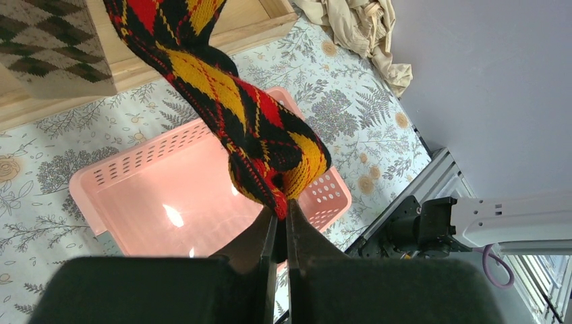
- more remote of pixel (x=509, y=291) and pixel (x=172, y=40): pixel (x=509, y=291)
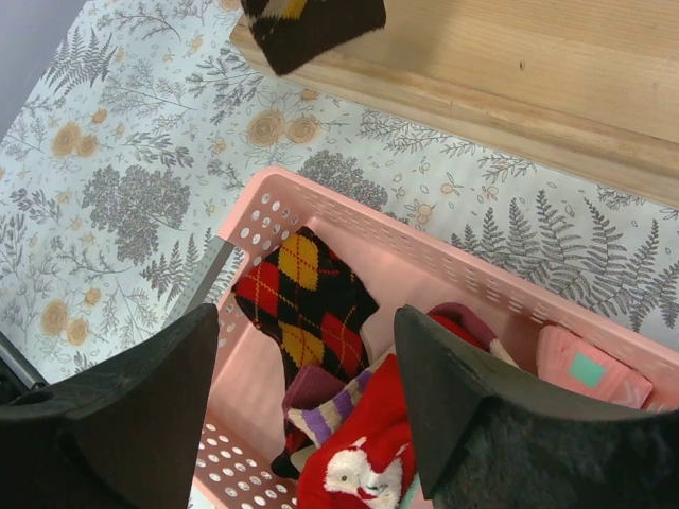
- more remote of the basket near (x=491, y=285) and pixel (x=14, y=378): pixel (x=14, y=378)
